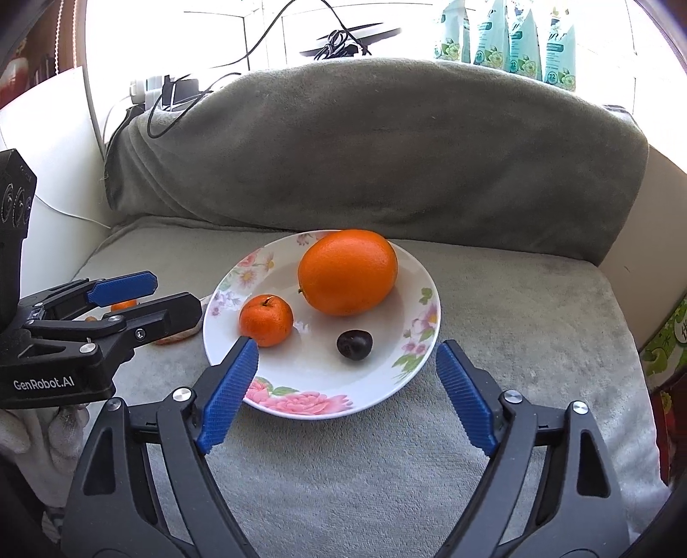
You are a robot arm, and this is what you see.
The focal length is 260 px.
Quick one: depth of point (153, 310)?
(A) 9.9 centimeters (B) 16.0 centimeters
(A)
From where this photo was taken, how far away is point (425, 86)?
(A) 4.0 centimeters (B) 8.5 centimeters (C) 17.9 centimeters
(C)
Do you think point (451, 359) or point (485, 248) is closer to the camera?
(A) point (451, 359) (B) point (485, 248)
(A)
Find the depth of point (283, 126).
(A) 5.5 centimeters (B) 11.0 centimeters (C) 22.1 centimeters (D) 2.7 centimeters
(C)
